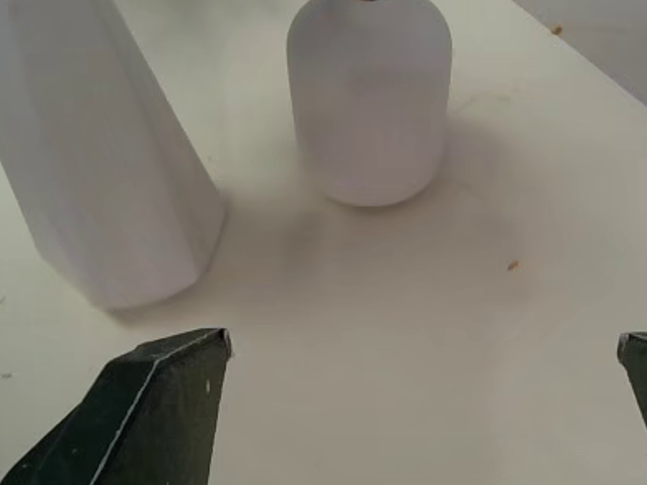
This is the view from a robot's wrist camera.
**Checking: how far is the shorter rounded white vase at (368, 63) from my camera right now (cm)? Leave out the unit.**
24.7

**How wide is the shorter rounded white vase at (368, 63) where the fingers would close on it (cm)? Leave out the unit.**
6.5

